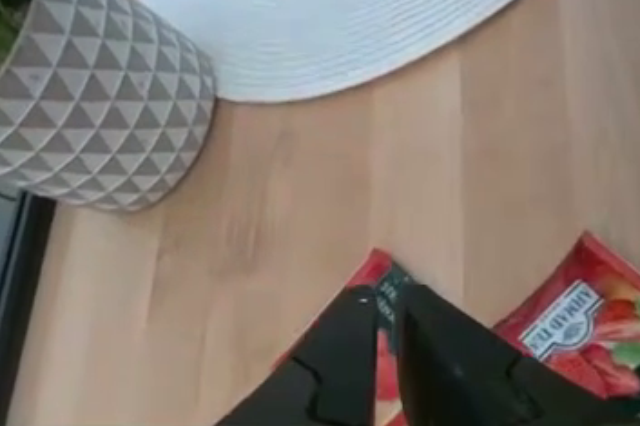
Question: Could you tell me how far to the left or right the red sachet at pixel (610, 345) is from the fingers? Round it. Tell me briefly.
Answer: 9 centimeters right, roughly.

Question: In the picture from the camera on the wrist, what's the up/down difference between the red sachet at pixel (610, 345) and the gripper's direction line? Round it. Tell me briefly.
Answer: Should be 7 centimeters down.

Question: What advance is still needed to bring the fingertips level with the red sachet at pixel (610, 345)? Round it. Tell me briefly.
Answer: Around 8 centimeters forward.

